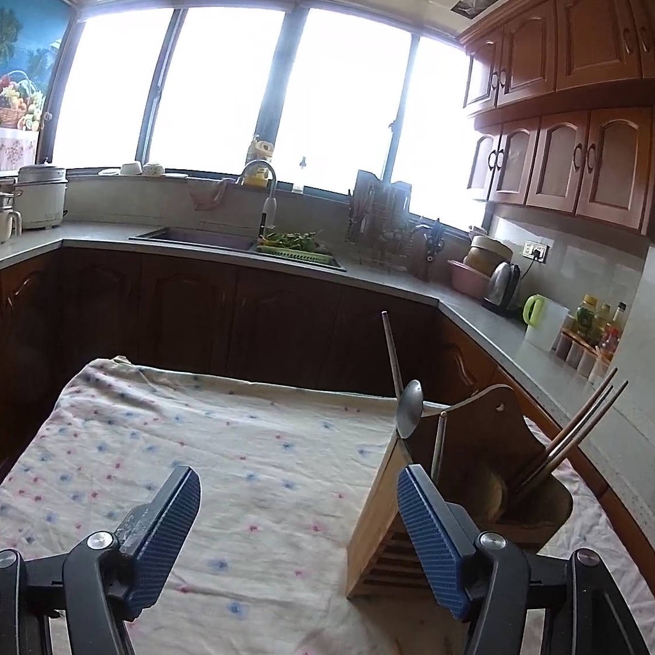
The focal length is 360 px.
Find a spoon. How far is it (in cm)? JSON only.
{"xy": [409, 410], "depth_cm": 21.2}
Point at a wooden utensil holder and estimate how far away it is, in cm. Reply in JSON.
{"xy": [385, 520], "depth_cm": 22.0}
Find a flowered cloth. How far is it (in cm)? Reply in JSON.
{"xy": [208, 450], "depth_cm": 38.4}
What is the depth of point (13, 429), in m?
0.971
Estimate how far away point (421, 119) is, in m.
1.499
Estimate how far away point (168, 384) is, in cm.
47.9
